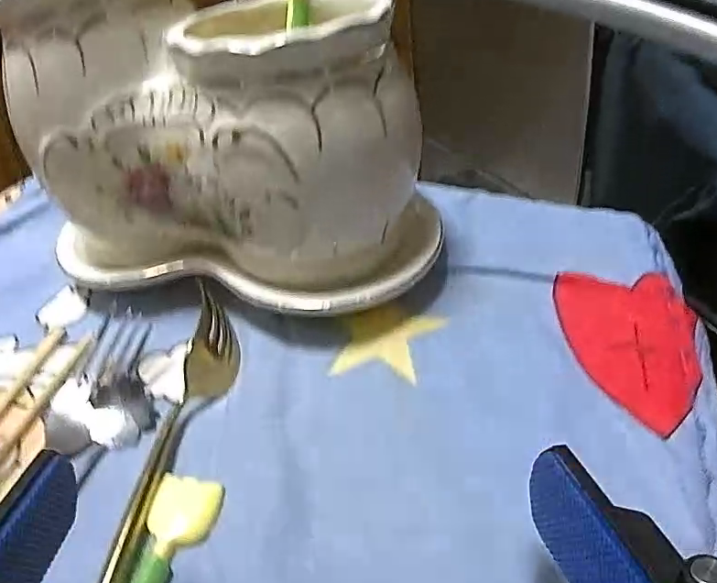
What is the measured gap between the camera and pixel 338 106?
0.170 meters

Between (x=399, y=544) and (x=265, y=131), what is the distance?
132 mm

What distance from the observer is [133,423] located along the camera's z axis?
0.641ft

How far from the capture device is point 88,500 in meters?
0.170

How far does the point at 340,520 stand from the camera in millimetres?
163

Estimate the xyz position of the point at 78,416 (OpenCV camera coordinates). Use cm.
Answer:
(-11.0, 5.0, 20.0)

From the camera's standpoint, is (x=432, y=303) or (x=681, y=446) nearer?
(x=681, y=446)

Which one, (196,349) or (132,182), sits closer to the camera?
(132,182)

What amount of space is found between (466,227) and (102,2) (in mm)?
189

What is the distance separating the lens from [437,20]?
441 millimetres

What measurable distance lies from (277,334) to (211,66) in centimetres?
11.1

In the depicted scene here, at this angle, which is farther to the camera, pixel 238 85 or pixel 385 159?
pixel 385 159

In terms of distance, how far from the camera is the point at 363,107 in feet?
0.572

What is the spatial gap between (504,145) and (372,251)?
10.97 inches

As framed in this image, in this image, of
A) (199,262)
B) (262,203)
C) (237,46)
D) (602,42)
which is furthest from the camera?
(602,42)

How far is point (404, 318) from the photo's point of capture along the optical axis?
22.8cm

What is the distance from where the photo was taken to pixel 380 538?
0.514 ft

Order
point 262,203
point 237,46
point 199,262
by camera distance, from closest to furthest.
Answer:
1. point 237,46
2. point 262,203
3. point 199,262

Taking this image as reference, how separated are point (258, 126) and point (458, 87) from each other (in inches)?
13.37

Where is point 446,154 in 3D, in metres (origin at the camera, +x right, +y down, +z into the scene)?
(0.085, -0.130, 0.522)

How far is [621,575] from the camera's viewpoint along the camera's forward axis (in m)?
0.075

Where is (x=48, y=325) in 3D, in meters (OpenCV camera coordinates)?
(-0.150, 0.016, 0.244)

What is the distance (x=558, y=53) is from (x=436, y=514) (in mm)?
320
